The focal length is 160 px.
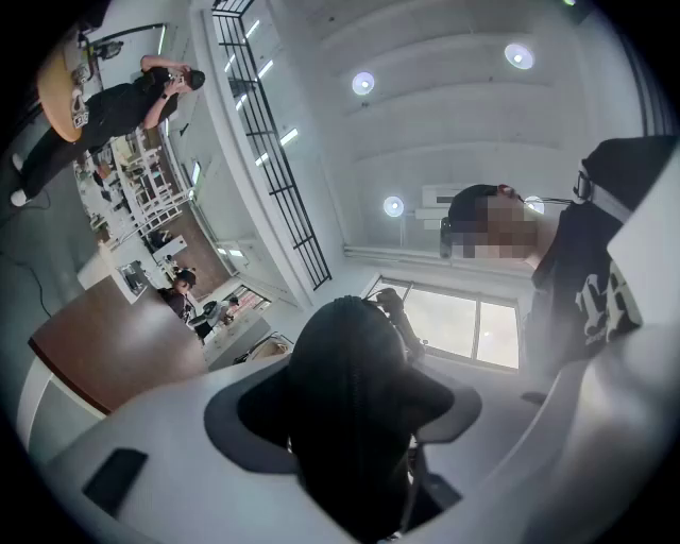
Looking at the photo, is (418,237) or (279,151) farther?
(418,237)

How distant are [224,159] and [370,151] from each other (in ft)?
12.322

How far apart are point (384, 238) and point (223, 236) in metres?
6.072

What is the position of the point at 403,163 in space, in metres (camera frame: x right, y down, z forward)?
(1.636, -3.027, 3.748)

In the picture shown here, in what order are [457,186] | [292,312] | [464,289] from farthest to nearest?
[292,312], [464,289], [457,186]

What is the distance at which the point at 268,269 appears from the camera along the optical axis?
426.7 cm

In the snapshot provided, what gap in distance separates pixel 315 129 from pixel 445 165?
387.1 cm

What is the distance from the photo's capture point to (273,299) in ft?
15.631

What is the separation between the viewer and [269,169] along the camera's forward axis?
2.894 metres

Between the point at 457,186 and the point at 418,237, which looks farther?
the point at 418,237

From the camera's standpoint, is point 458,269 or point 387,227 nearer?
point 458,269

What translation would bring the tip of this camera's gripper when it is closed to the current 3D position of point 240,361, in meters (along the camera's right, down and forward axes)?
(-1.990, 1.657, 2.455)

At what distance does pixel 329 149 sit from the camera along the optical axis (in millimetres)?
3947

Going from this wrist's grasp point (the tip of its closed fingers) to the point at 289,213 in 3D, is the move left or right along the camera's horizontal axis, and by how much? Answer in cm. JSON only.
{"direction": "left", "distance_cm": 124.2}

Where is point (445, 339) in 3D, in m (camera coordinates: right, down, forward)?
(1.918, 1.242, 2.597)

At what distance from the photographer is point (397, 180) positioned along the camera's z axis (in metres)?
4.114

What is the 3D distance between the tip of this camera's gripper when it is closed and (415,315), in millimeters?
3610

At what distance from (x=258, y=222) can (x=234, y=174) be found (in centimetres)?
97.7

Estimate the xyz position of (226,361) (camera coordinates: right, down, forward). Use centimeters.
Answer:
(-251.7, 191.5, 276.8)

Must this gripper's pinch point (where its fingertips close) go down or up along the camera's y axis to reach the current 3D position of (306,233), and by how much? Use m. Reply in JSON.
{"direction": "up", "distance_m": 1.063}

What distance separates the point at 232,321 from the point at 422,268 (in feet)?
16.215

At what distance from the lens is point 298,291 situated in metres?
3.684

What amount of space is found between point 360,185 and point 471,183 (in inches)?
126.49

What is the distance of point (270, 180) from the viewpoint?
2.962m

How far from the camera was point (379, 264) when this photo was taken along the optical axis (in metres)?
4.569

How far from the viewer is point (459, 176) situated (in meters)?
3.159

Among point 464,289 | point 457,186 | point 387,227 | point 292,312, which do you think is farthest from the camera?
point 387,227
